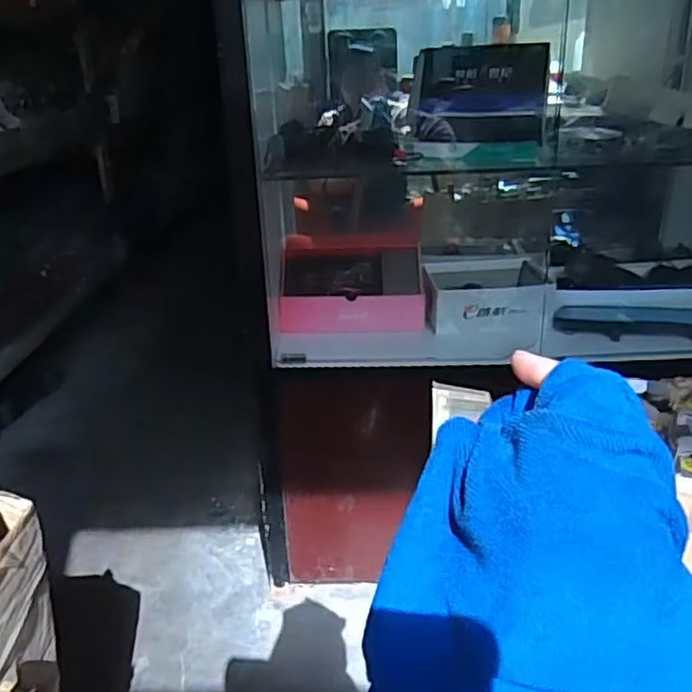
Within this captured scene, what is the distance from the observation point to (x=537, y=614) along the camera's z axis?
0.722 ft

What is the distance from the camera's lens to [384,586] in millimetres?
250

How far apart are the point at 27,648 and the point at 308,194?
1967 mm

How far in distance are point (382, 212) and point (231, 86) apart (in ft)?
5.103

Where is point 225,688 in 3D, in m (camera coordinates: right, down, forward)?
(-0.197, 0.558, 1.097)

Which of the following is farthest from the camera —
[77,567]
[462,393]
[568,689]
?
[77,567]

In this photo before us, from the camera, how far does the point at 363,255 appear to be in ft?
4.035

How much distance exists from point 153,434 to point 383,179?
1.189 metres

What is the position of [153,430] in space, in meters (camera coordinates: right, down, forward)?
(-0.561, 0.246, 1.956)

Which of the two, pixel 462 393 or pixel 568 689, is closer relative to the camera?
pixel 568 689

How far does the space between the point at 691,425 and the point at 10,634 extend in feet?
2.220

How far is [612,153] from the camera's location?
3.483 feet

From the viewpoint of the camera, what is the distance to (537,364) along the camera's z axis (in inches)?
11.51

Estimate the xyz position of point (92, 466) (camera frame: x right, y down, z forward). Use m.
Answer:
(-0.652, 0.311, 1.729)

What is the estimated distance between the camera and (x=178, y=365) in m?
2.237

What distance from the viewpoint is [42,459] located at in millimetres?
1715

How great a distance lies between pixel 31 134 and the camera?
207.4cm

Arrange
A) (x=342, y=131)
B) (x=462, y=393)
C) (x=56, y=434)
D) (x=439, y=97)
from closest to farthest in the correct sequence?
(x=462, y=393), (x=56, y=434), (x=342, y=131), (x=439, y=97)

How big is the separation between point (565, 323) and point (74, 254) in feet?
5.560

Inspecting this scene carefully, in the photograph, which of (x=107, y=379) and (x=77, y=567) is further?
(x=107, y=379)

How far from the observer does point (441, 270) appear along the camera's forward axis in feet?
4.119

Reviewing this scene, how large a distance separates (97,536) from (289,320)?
67.6 centimetres
